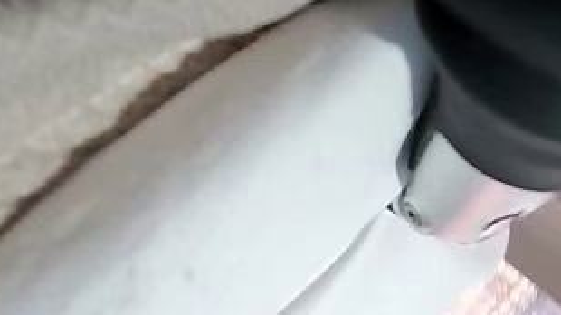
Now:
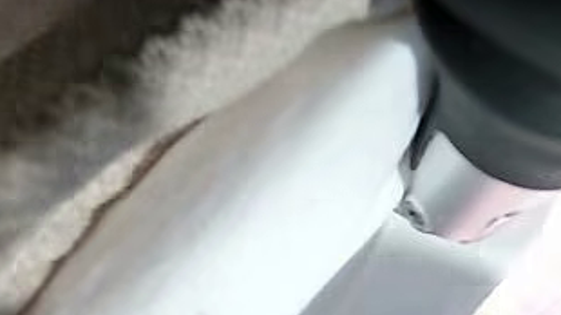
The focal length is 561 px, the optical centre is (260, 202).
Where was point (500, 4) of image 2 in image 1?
on the gripper
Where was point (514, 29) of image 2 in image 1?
on the gripper
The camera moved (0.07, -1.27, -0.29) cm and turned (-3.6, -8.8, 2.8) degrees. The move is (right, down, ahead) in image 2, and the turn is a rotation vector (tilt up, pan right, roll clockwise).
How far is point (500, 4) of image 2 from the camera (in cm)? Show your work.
Match in image 1: it moves with the camera, so can't triangulate
Depth by eye ≈ 6.0 cm
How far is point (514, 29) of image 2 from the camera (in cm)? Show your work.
Match in image 1: it moves with the camera, so can't triangulate
Depth by eye ≈ 6.2 cm
